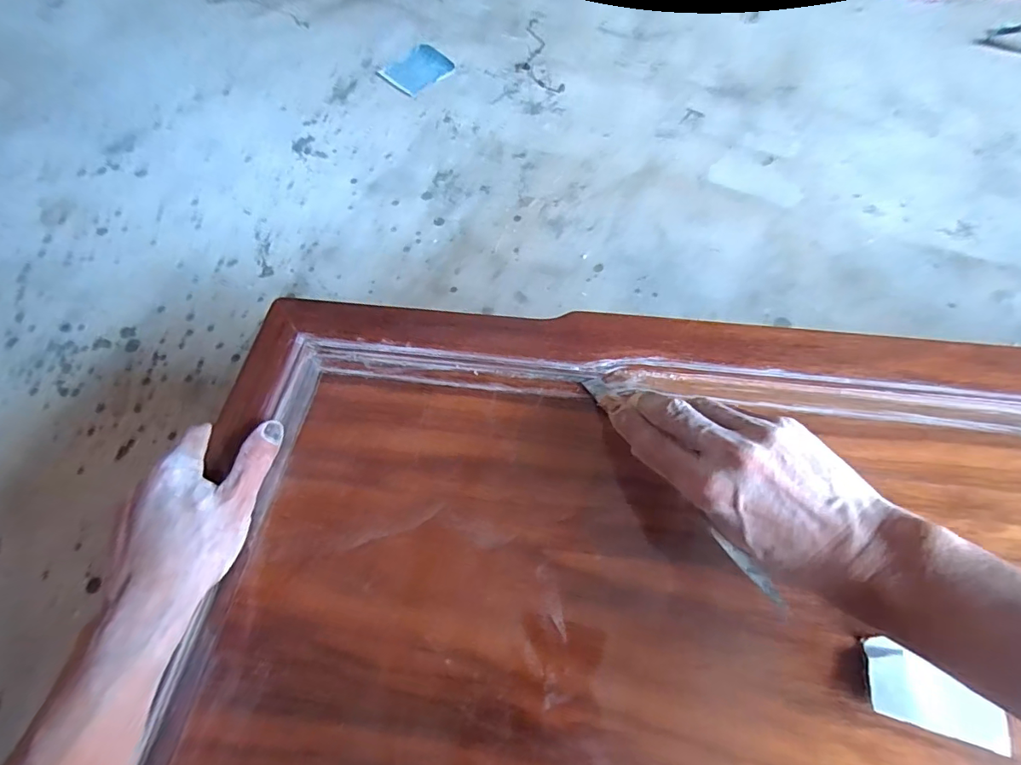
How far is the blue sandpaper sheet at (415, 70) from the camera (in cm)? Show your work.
Opposite edges: (377, 73), (454, 65)
Actual size ≈ 15.8 cm
Size in the image = √((454 - 377)² + (73 - 65)²) = 77 px
Focal length ≈ 480 px
Depth = focal length × actual size / size in the image = 480 × 15.8 / 77 = 98.5 cm
